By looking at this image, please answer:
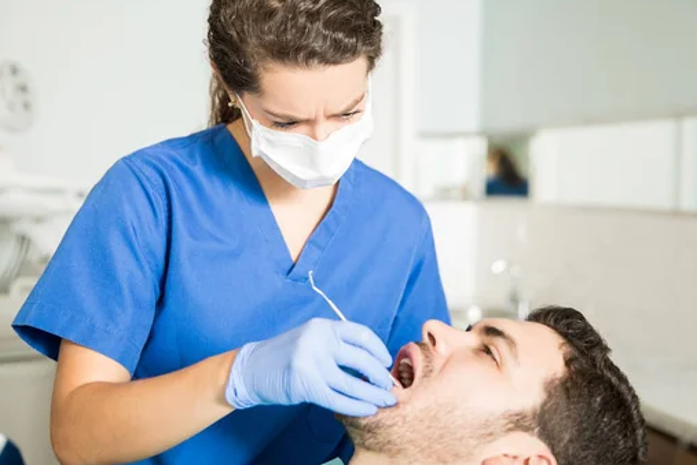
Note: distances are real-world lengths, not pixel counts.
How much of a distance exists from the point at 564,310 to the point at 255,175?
1.97 ft

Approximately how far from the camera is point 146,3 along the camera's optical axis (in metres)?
3.41

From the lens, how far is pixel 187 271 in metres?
1.19

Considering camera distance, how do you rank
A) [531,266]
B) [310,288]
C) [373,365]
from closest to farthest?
1. [373,365]
2. [310,288]
3. [531,266]

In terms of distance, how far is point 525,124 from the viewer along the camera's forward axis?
3427 millimetres

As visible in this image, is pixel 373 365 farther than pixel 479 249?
No

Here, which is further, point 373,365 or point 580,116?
point 580,116

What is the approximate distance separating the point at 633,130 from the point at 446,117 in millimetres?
1260

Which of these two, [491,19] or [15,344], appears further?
[491,19]

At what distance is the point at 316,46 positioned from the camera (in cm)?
106

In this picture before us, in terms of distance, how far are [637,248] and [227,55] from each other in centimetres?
186

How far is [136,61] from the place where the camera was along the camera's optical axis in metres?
3.41

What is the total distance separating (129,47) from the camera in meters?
3.40

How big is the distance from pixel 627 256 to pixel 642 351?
1.03ft

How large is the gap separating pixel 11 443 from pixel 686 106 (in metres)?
2.21

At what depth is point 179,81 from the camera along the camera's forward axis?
3.49 m

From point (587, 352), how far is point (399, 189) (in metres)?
0.43

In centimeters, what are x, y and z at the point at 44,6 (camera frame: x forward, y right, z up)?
(324, -126, 94)

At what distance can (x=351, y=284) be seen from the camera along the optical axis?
4.35 ft

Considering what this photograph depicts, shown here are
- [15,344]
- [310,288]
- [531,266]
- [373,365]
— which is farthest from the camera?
[531,266]

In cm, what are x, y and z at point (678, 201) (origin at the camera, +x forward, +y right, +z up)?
(246, 103, 10)

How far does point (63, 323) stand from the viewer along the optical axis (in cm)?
111

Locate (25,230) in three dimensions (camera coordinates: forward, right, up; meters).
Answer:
(2.72, -1.12, 0.01)
